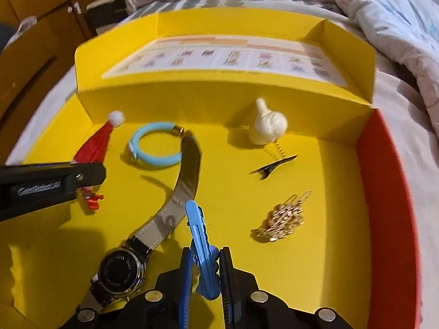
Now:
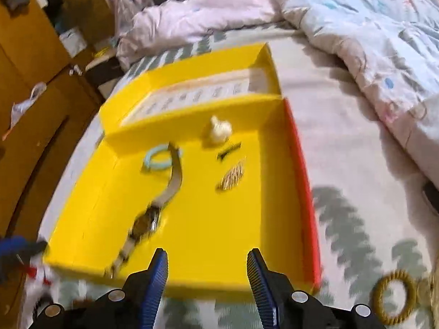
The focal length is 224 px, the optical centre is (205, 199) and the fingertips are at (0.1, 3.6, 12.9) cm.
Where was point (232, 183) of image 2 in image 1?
[284, 229]
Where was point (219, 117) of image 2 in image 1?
[268, 103]
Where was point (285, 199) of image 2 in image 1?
[357, 278]
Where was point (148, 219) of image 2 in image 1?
[125, 267]
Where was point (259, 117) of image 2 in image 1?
[329, 121]
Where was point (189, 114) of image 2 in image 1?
[219, 82]
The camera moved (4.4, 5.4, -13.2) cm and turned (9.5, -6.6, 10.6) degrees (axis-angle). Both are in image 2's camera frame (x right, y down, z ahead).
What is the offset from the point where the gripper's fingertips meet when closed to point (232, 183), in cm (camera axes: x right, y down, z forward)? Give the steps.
Match in image 1: (284, 229)
Lens distortion: small
Without the rotation = (284, 229) rotated by (-9.5, 6.6, -10.6) degrees = (326, 251)
Parallax in x = 326 - 232 = 94 px
Pixels from centre = 326 - 205 = 121 px
Depth = (focal length * move right - pixels from centre * move ahead) / parallax = (224 * 4.4 - 121 * (-13.2)) / 94 = (985.6 - (-1597.2)) / 94 = 2582.8 / 94 = 27.5 cm
Right of the camera = (x - centre x) * depth / focal length = (232 - 205) * 27.5 / 224 = 3.3 cm
Down from the camera = (y - centre y) * depth / focal length = (183 - 199) * 27.5 / 224 = -2.0 cm
Offset = (right, down, depth) - fingertips = (3.3, -2.0, 27.5) - (0.1, 3.6, 12.9) = (3.2, -5.6, 14.6) cm
Between the fingers? no
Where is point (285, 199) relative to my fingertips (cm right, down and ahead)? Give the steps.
Match in image 1: (357, 278)
Lens distortion: too large to triangulate
Depth: about 23.7 cm
Right of the camera: about 8.9 cm
Down from the camera: about 0.1 cm
Offset = (right, down, depth) - fingertips = (8.9, 0.1, 23.7) - (0.1, 3.6, 12.9) = (8.8, -3.5, 10.8) cm
Between the fingers? no
